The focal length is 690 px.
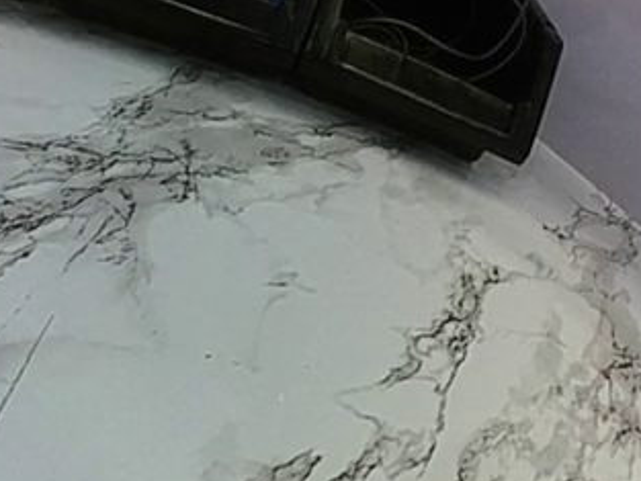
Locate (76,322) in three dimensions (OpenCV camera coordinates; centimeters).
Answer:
(-7.1, 2.3, 19.2)

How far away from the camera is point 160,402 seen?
185mm

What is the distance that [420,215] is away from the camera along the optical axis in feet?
0.995

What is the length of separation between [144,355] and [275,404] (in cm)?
4.1

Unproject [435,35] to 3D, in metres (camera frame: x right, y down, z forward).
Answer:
(0.077, -0.139, 0.452)

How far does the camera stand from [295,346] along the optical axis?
0.220 meters

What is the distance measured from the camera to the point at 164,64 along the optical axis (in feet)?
1.008

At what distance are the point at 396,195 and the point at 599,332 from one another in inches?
4.44

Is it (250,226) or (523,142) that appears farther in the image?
(523,142)

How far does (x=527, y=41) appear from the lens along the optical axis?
1.123ft

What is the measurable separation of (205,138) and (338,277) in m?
0.082

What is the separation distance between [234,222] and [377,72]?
0.106 metres

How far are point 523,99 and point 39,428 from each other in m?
0.264

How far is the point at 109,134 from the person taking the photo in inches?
10.15

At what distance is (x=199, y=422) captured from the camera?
7.31 inches

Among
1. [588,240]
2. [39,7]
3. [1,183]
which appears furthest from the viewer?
[588,240]

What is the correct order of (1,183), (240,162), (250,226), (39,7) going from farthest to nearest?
(39,7) > (240,162) > (250,226) > (1,183)

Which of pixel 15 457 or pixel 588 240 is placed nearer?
pixel 15 457

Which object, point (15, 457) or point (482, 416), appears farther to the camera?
point (482, 416)

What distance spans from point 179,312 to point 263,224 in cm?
5.8

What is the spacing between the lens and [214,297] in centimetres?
22.1

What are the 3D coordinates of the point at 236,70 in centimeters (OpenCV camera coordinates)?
(-4.0, -8.1, 32.3)

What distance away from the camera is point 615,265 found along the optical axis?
35.1 centimetres
